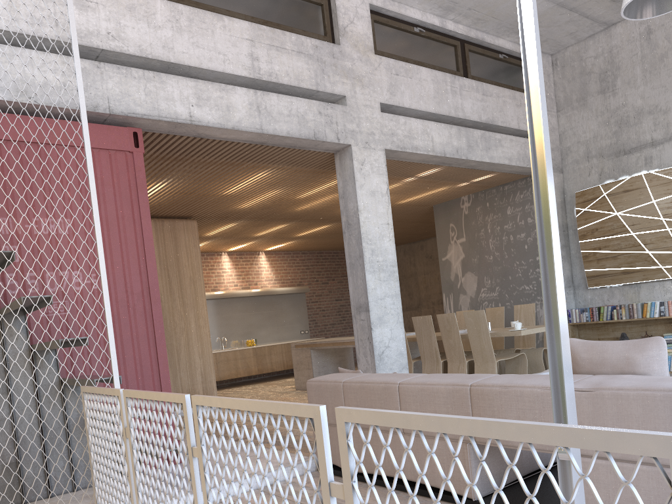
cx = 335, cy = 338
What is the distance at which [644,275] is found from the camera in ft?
27.5

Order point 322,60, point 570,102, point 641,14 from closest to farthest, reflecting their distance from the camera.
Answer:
point 641,14
point 322,60
point 570,102

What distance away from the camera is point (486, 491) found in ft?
11.8

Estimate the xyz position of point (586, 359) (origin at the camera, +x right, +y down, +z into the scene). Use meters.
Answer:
(1.40, 0.12, 3.21)

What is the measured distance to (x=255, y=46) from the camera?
592 centimetres

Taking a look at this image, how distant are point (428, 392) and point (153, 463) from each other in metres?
1.76

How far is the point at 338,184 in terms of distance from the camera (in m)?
6.90

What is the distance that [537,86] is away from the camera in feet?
7.38

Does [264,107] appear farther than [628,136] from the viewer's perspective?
No

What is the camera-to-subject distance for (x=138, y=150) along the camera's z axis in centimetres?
524

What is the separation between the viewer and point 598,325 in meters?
9.12

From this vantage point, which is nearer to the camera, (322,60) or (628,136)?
(322,60)

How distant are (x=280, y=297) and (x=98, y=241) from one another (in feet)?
35.6

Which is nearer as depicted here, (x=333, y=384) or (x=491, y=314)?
(x=333, y=384)

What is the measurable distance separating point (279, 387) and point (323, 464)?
1047 centimetres

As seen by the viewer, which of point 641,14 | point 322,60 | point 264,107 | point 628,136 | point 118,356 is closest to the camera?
point 641,14

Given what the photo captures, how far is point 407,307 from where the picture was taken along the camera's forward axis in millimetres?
16984

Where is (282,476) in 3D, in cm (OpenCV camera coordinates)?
(-44, 112, 470)

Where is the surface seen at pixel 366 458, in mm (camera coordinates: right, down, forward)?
(230, 901, 4331)

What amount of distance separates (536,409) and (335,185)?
6198mm

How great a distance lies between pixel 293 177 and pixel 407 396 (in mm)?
4843

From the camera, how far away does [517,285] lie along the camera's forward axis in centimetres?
986

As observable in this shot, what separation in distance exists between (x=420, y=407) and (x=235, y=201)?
20.0 feet
